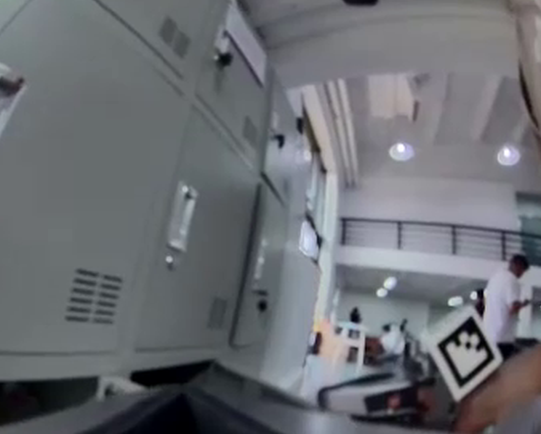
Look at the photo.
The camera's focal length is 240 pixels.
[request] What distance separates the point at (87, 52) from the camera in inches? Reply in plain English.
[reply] I'd estimate 9 in.
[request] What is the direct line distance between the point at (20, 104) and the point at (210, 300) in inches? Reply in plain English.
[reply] That's roughly 17 in.
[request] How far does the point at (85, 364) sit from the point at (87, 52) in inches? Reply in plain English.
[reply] Looks like 15 in.
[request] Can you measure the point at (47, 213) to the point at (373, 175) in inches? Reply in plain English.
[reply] About 306 in apart.
